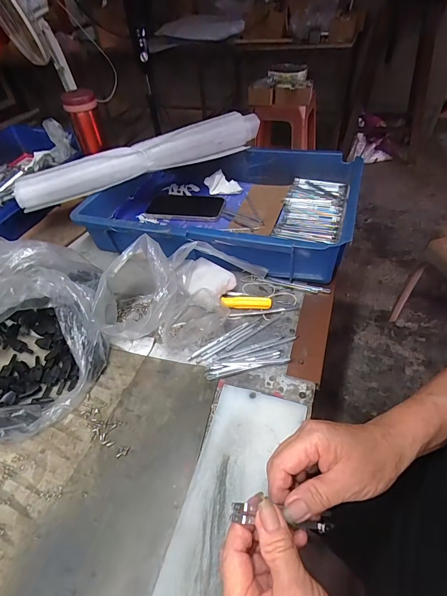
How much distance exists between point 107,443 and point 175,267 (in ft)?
0.771

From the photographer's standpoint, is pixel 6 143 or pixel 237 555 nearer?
pixel 237 555

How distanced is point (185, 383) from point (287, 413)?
121 mm

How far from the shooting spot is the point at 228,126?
58.9 centimetres

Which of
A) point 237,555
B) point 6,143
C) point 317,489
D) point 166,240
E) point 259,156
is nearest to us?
point 237,555

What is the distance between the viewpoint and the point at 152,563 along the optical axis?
0.276 m

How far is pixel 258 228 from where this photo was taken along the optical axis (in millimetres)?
553

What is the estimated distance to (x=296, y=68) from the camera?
1375 millimetres

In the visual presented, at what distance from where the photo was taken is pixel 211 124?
58.1 cm

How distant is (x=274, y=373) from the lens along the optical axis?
1.276 ft

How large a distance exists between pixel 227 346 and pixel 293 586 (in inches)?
9.82

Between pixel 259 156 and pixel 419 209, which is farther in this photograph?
pixel 419 209

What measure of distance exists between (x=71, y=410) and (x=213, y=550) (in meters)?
0.210

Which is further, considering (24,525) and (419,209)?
(419,209)

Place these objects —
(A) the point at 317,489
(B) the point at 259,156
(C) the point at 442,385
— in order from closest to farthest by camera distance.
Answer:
1. (A) the point at 317,489
2. (C) the point at 442,385
3. (B) the point at 259,156

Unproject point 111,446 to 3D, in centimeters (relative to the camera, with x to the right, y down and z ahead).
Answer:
(-11.7, 15.4, 34.7)

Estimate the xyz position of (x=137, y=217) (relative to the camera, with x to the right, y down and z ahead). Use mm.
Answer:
(-163, -152, 631)

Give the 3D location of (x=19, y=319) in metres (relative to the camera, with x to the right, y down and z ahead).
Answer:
(-0.290, 0.030, 0.473)

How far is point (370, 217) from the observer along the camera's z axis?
1532 mm

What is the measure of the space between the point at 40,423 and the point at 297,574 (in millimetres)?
290

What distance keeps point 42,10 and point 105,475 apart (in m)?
1.693

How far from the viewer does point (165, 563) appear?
0.878 feet

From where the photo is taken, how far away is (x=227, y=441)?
0.332 meters
